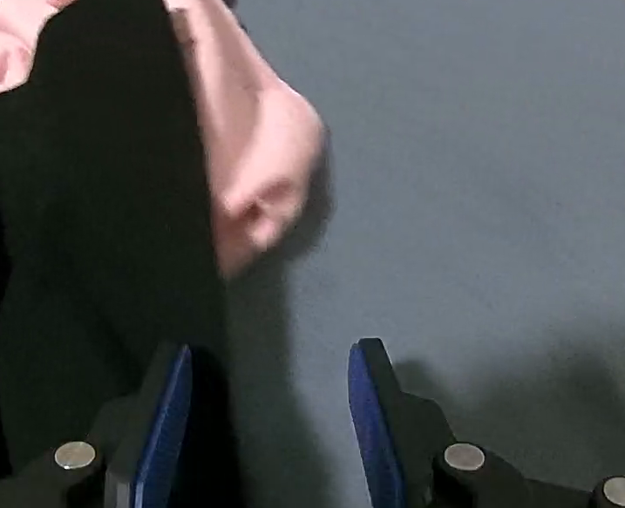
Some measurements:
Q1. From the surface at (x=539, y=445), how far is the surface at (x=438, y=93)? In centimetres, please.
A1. 12.3 centimetres.

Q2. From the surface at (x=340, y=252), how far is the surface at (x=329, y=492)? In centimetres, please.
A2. 7.3 centimetres.

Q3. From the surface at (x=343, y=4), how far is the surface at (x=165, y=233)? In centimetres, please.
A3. 14.1 centimetres.

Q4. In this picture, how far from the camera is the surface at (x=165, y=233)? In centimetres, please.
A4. 13.7 centimetres.

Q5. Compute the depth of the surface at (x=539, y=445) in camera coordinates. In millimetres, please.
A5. 128 millimetres.

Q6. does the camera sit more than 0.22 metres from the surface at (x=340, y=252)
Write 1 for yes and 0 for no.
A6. 0

